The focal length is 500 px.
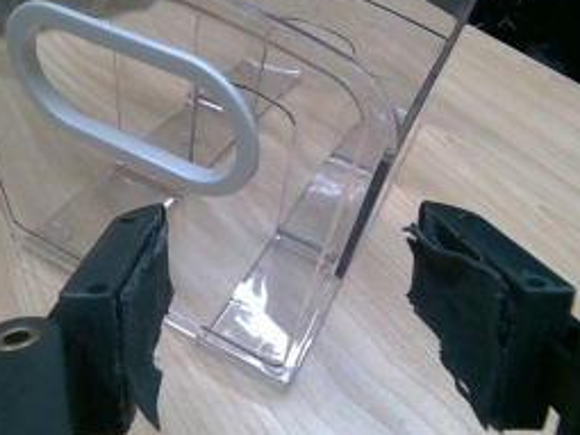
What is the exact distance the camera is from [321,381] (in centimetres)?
21.0

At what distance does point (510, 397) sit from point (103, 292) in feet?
0.205

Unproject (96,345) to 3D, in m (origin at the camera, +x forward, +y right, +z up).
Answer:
(0.068, -0.027, -0.018)

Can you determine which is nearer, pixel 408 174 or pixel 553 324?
pixel 553 324

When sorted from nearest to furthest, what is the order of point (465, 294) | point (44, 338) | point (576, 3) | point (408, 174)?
point (44, 338) < point (465, 294) < point (408, 174) < point (576, 3)

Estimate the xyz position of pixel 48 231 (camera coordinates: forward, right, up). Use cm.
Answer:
(22.5, -11.4, -0.6)

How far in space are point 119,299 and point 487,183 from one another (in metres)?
0.300

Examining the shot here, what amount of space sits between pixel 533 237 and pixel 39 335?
291mm

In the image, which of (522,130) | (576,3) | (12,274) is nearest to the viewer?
(12,274)

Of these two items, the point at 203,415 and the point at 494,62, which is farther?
the point at 494,62

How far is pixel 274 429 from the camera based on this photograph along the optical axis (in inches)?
7.57

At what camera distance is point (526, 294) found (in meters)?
0.073

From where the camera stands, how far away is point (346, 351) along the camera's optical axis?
22.2cm

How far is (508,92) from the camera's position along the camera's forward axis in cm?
41.7

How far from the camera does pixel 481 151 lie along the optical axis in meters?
0.350

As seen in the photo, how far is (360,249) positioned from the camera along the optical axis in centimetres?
26.5

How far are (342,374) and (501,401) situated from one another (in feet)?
0.464

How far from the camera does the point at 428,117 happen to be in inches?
14.58

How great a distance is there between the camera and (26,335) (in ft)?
0.207

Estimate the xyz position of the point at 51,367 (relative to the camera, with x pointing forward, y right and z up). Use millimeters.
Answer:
(57, -28, -18)

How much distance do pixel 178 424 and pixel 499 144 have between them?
0.946 ft

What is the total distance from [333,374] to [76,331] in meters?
0.162
